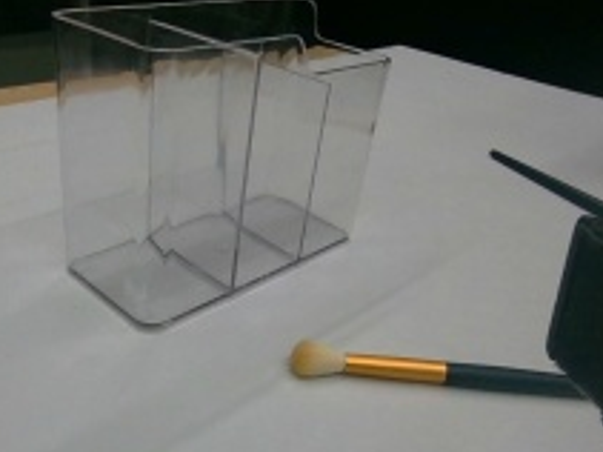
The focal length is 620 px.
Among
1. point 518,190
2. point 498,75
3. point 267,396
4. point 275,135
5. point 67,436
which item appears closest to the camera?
point 67,436

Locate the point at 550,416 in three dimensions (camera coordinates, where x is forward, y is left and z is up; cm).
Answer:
(21.6, -8.3, -6.4)

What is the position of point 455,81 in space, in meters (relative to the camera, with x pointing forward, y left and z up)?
(0.631, -0.146, 0.138)

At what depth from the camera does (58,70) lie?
0.21m

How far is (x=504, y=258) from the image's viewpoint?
314 mm

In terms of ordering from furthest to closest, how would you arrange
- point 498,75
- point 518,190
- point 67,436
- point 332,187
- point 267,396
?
point 498,75 > point 518,190 > point 332,187 > point 267,396 > point 67,436

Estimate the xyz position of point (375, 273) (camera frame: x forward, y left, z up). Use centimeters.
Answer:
(28.4, -3.2, -2.1)

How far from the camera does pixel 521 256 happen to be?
0.32 meters

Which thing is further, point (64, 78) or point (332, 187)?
point (332, 187)

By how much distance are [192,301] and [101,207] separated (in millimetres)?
49

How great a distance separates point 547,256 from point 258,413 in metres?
0.19

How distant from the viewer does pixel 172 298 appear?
0.22 metres

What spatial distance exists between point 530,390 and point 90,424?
0.15 meters

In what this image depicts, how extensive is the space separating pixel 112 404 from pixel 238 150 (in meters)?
0.10

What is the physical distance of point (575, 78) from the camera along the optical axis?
1038 millimetres

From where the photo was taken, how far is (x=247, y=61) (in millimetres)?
202

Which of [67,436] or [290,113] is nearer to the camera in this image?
[67,436]

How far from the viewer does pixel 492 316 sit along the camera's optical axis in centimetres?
26.7

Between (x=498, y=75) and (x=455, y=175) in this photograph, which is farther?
(x=498, y=75)

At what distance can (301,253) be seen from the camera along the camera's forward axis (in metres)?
0.28

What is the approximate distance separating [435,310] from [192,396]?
11.4cm

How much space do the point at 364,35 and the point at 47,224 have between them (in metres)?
1.25

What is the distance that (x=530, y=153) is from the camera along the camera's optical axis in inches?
18.30
